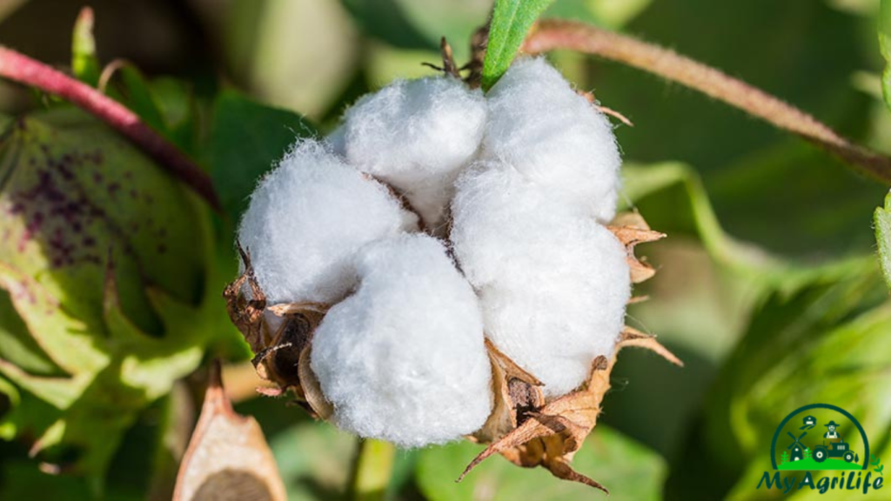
distance from camera to the surface at (412, 41) ... 360 mm
distance from camera to the surface at (381, 122) ... 246 mm
distance from camera to the green leaf at pixel (539, 484) ... 332 mm
distance from camera to the surface at (289, 77) ... 446 mm
distance from camera to the surface at (4, 190) ... 290 mm
